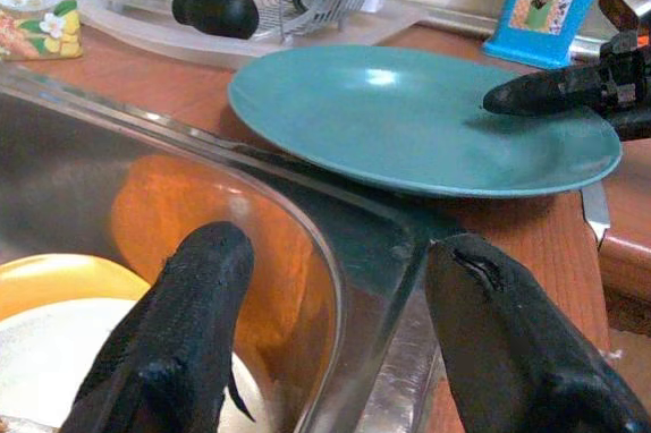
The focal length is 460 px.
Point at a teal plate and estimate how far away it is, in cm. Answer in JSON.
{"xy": [391, 118], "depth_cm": 33.6}
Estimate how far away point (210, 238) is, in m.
0.093
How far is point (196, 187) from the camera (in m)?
0.280
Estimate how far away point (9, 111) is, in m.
0.317
